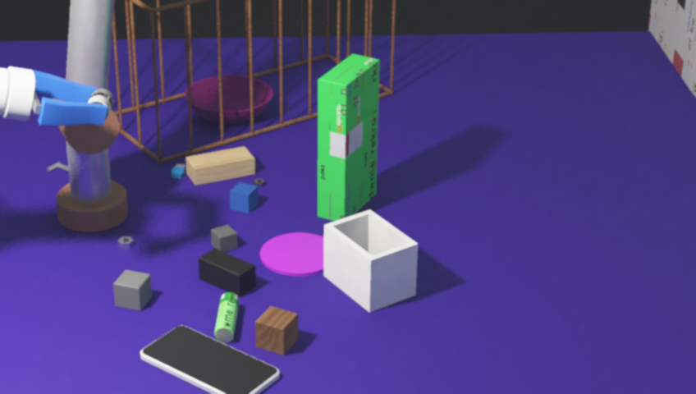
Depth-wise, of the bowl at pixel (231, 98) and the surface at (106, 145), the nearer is the surface at (106, 145).
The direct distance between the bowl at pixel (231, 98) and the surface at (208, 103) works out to 0.04 meters.
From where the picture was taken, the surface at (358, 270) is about 1.59 meters away.
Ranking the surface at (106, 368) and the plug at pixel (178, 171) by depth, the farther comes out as the plug at pixel (178, 171).
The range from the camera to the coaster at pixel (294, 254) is 1.69 meters.
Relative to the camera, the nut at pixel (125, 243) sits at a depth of 1.70 meters.
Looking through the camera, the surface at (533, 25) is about 4.11 meters away.
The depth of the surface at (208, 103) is 2.04 meters.
